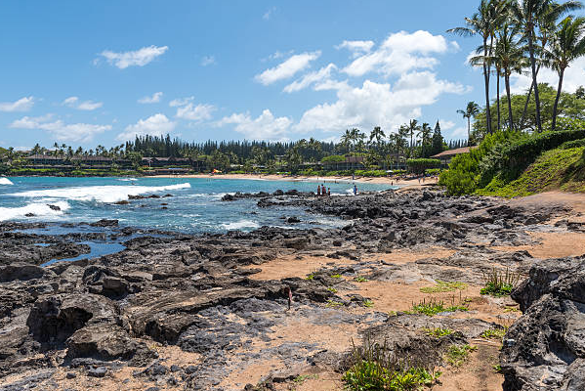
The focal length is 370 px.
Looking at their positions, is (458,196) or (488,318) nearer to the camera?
(488,318)

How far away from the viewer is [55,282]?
430 inches

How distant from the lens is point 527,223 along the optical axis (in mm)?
18661

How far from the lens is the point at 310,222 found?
28.1 m

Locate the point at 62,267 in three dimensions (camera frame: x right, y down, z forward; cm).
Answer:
(-811, 253, 1291)

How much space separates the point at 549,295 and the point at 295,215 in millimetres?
28663

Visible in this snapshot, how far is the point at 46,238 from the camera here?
825 inches

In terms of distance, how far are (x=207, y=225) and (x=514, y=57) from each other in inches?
1423

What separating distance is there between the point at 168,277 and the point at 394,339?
8.30m

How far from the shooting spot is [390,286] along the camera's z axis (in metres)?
10.3

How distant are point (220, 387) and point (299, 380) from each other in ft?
3.95

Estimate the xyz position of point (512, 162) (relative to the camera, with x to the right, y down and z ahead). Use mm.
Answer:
(18674, -2771, 31048)

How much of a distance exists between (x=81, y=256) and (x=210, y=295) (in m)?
11.0

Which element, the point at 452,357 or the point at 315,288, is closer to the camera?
the point at 452,357

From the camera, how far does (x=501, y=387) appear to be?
483 centimetres

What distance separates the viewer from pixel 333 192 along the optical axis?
64850 millimetres

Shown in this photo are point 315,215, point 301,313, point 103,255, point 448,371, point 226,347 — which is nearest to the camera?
point 448,371

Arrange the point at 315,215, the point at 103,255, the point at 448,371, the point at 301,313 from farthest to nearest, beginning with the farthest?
the point at 315,215 > the point at 103,255 > the point at 301,313 > the point at 448,371

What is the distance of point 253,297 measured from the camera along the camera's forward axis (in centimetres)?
932

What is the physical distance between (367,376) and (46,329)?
6469 millimetres

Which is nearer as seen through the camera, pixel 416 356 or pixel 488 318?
pixel 416 356

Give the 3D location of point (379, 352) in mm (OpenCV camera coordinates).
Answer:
(1370, 2470, 5746)

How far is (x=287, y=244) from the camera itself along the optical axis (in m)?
17.7
